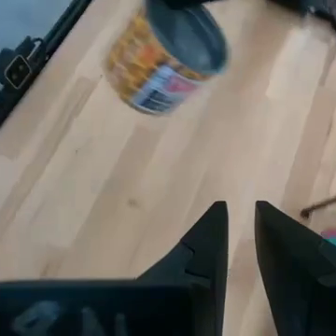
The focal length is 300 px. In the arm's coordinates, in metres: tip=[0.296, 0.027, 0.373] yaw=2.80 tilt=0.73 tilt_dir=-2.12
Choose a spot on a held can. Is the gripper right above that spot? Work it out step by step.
Held can: at (164, 56)
Going straight down, the gripper lands at: (172, 263)
Error right in the picture ≈ -0.031 m
Error up in the picture ≈ 0.099 m
Picture right, in the arm's axes = (cos(yaw), sin(yaw)) = (cos(2.80), sin(2.80)) = (-0.942, 0.335)
Picture up, in the arm's axes = (-sin(yaw), cos(yaw)) = (-0.335, -0.942)
Move = error right · picture right + error up · picture up = -0.031 · (-0.942, 0.335) + 0.099 · (-0.335, -0.942) = (-0.004, -0.104) m
Target = tip + move = (0.296, 0.027) + (-0.004, -0.104) = (0.292, -0.077) m
Length of the move = √((-0.004)² + (-0.104)²) = 0.104 m
Lined up (within 0.02 m)? 0.104 ≥ 0.02, so no
